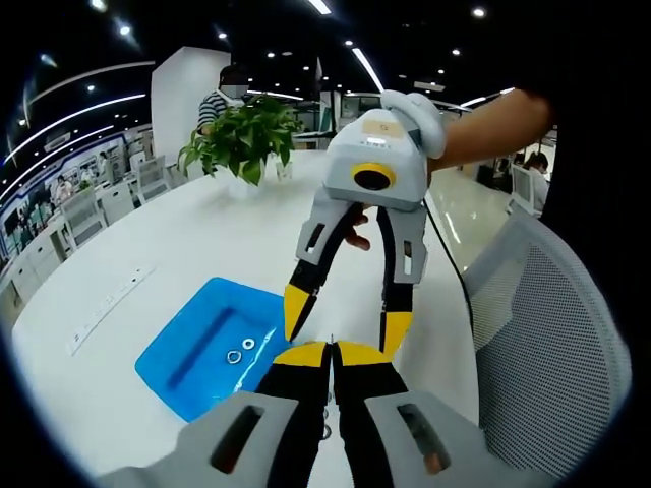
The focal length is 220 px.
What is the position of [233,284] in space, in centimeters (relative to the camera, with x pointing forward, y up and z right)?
(24.5, -4.8, -12.0)

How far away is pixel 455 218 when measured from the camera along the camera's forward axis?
101.99 inches

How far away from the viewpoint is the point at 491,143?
17.6 cm

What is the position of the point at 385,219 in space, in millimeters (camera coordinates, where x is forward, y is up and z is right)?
(171, 21, 45)

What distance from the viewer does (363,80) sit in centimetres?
421.1

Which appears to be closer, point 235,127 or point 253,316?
point 253,316

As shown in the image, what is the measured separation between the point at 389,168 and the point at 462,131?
0.160m

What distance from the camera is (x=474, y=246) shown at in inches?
78.16

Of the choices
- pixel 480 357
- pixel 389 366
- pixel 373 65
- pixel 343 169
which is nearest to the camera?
pixel 389 366

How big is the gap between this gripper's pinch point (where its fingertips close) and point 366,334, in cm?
14.4

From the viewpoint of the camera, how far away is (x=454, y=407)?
0.486 feet

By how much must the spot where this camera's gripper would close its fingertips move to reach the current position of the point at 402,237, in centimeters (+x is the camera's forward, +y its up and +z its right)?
(4.6, 6.5, 5.3)

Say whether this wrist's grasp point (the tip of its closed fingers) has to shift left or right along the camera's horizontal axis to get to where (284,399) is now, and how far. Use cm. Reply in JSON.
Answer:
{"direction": "left", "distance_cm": 1.8}

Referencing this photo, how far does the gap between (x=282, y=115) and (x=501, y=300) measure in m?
0.689

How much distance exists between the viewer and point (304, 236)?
0.175m

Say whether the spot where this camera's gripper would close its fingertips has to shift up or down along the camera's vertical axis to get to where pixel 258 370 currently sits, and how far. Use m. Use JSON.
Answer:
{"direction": "down", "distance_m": 0.058}

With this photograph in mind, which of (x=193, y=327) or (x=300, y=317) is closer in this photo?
(x=300, y=317)

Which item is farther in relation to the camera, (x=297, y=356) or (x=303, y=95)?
(x=303, y=95)

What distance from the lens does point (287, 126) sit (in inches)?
22.13

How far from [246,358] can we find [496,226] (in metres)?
3.318

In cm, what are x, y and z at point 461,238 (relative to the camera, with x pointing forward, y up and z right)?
(212.8, 7.9, 149.1)

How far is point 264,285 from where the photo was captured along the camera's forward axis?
0.319 m

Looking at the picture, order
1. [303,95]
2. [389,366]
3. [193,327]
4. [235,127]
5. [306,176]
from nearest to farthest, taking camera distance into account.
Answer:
[389,366] → [193,327] → [235,127] → [306,176] → [303,95]

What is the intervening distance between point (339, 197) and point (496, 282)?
0.965ft

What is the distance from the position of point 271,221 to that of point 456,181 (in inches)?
195.20

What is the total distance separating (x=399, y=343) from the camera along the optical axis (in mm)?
145

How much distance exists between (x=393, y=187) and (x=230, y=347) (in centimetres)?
24.2
